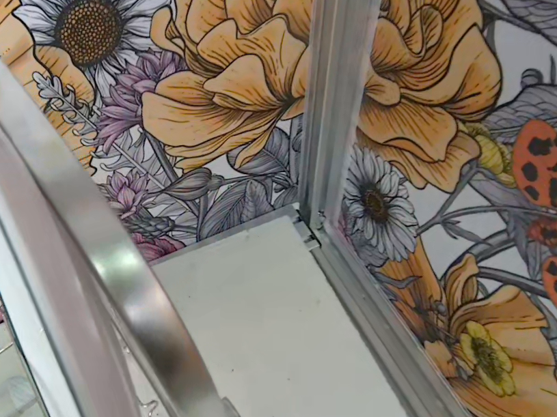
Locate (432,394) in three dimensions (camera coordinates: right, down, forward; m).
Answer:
(0.148, 0.183, 0.549)

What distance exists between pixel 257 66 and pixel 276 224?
0.20 meters

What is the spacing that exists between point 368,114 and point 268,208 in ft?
0.60

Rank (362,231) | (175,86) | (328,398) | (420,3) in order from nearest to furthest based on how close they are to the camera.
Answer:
(420,3), (175,86), (328,398), (362,231)

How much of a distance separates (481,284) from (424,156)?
108 mm

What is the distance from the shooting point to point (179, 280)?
0.56 meters

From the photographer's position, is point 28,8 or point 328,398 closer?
point 28,8

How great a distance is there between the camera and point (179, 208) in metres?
0.55

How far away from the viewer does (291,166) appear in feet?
1.97

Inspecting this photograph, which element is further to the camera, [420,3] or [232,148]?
[232,148]

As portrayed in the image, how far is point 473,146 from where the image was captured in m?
0.40

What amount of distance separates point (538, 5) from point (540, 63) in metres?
0.03

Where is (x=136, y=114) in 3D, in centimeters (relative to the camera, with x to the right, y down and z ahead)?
(-13.4, -8.4, 42.6)

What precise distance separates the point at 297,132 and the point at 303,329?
0.21 m

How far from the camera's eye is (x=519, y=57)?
346mm

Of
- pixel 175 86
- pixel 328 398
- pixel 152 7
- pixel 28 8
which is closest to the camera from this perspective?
pixel 28 8

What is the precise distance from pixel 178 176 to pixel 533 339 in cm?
32.8

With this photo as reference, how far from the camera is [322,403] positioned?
483 millimetres

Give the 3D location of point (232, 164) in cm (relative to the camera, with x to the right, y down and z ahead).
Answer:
(-5.7, -4.6, 54.3)

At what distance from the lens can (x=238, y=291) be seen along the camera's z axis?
1.803 ft

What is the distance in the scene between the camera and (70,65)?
35.8 cm

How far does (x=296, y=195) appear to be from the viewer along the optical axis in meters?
0.65

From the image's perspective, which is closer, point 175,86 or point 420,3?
point 420,3
